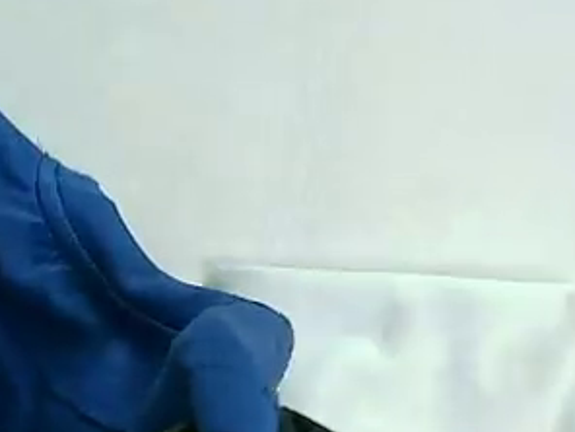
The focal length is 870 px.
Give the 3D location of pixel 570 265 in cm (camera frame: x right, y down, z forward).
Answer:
(11.9, 2.1, 36.5)

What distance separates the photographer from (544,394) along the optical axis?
1.048 ft

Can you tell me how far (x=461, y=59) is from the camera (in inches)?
15.42

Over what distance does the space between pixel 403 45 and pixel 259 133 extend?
0.080 meters

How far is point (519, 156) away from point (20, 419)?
23.3 centimetres

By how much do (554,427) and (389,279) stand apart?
0.082m

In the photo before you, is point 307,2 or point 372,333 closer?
point 372,333

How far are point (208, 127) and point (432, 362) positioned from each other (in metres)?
0.126

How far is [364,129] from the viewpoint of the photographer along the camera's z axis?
0.366 metres

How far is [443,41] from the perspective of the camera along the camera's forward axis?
0.393m

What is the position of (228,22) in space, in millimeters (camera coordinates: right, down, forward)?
(-24, -79, 370)

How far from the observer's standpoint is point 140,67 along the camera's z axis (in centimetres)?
35.3

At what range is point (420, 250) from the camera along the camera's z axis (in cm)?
35.1

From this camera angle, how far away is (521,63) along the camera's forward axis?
0.399 m

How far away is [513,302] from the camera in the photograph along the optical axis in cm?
32.8

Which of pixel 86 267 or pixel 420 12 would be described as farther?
pixel 420 12

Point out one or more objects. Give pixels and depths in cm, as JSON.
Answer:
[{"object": "folded white shirt", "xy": [451, 399], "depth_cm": 31.2}]
